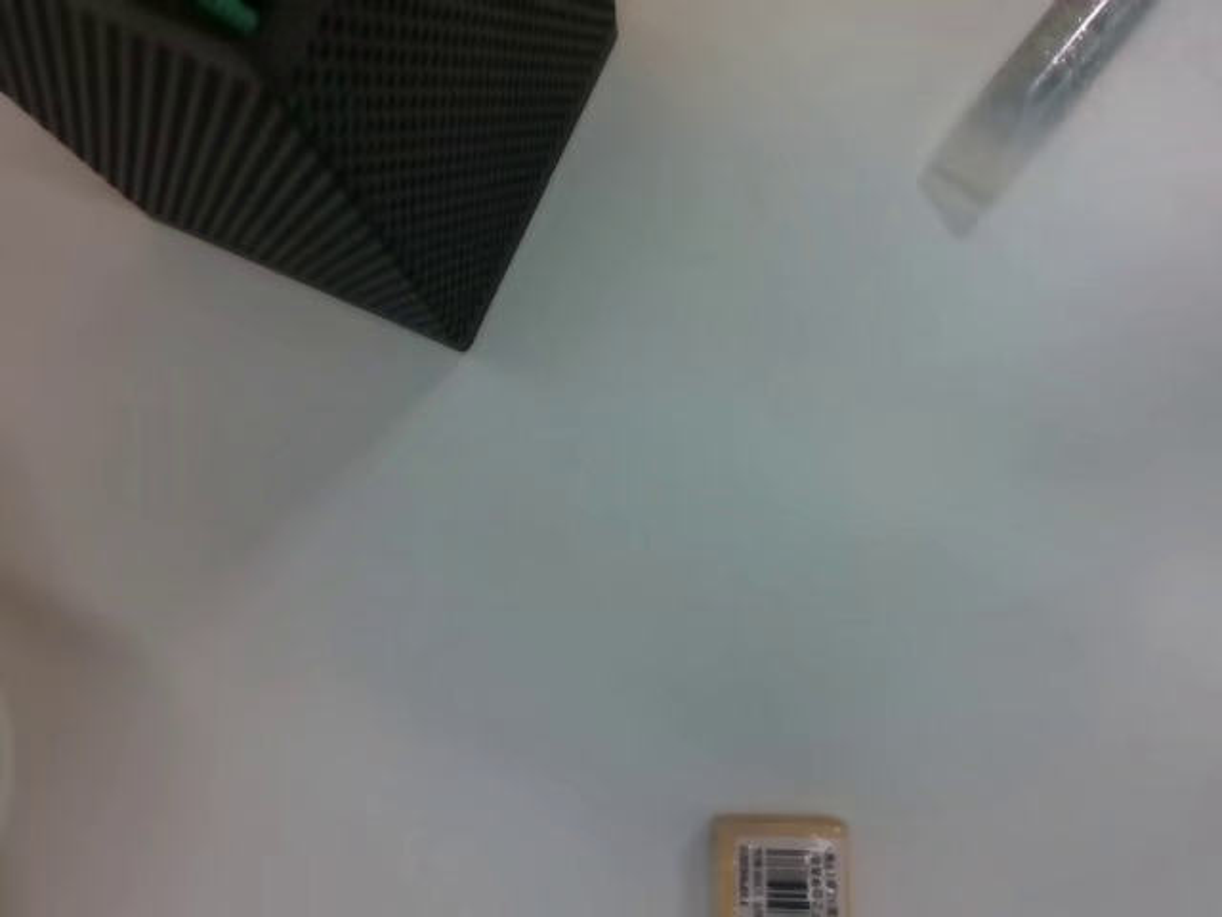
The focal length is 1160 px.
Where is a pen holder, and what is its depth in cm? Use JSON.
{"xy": [327, 155], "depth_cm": 13.6}
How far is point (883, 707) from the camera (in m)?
0.202
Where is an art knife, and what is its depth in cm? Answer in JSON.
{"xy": [1041, 86], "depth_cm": 21.8}
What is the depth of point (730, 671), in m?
0.205
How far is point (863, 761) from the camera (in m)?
0.201
